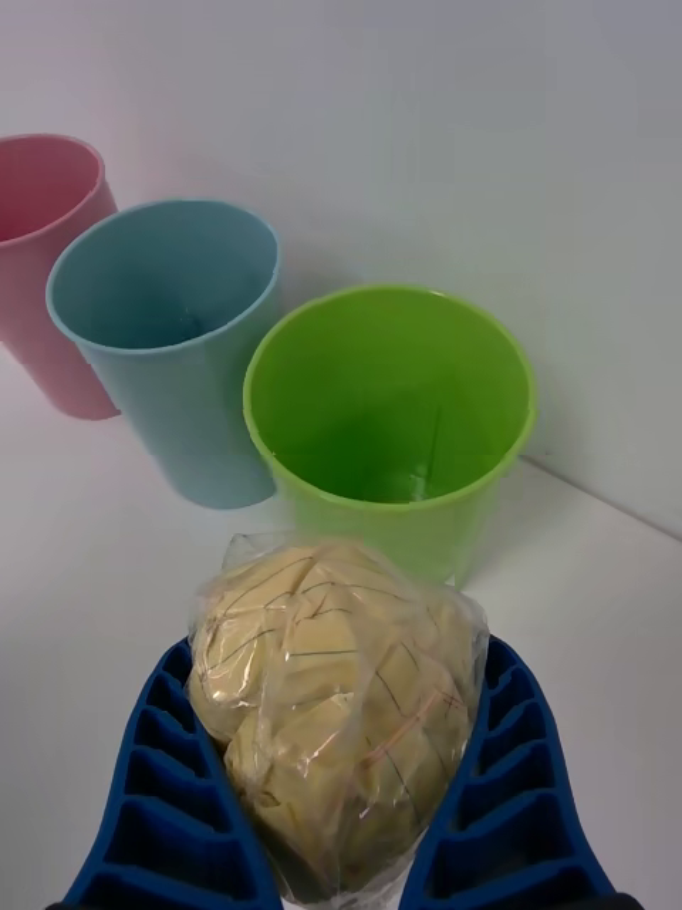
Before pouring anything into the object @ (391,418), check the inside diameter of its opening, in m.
0.16
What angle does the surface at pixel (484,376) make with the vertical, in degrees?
0
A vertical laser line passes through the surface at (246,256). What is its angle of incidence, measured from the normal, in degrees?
82
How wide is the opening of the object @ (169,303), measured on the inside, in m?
0.16
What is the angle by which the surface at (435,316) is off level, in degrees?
87
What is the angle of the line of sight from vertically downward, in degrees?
34
